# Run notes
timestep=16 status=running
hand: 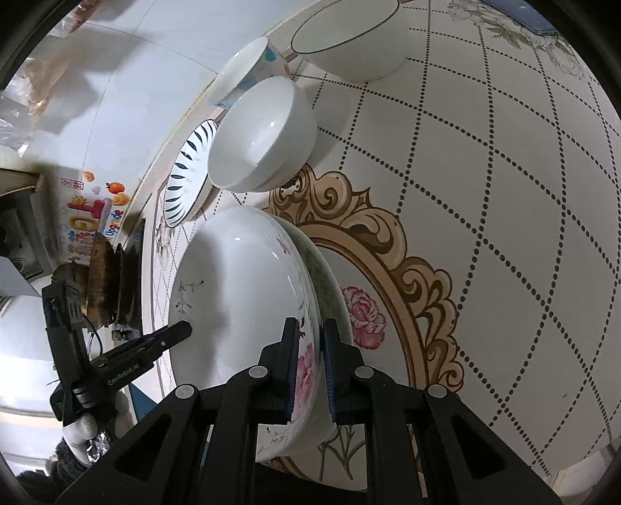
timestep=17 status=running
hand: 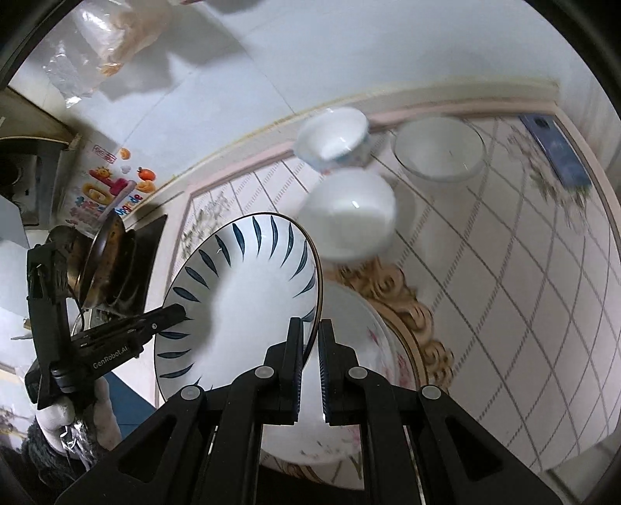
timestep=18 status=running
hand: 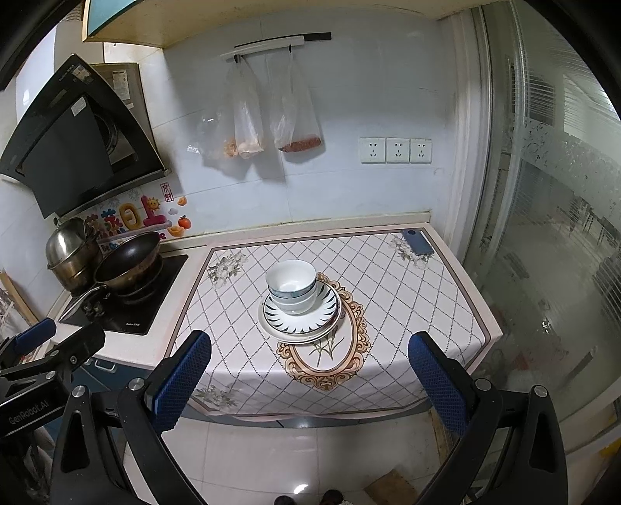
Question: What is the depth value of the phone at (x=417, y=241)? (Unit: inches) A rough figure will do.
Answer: 31

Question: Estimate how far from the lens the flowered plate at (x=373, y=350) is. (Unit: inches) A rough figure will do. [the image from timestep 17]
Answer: 8

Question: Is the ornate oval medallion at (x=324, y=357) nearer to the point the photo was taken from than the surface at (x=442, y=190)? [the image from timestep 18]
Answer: yes

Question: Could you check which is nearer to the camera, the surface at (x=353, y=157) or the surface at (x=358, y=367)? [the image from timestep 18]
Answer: surface at (x=358, y=367)

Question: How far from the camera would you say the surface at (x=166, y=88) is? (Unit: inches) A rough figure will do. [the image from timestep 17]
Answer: 12

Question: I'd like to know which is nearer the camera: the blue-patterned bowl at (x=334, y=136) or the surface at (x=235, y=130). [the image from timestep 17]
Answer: blue-patterned bowl at (x=334, y=136)

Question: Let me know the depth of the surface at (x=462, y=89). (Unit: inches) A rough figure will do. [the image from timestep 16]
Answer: 5

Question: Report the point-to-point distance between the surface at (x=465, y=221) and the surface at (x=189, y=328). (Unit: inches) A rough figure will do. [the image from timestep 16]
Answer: 10

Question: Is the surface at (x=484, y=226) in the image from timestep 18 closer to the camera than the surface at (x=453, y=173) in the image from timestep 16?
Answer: no

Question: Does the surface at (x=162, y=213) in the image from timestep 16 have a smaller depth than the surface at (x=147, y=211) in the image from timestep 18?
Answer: yes

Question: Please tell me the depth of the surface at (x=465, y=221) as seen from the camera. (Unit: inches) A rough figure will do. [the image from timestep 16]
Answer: 5

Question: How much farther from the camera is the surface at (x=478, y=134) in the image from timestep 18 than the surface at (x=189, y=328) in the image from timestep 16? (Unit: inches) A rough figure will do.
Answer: 12

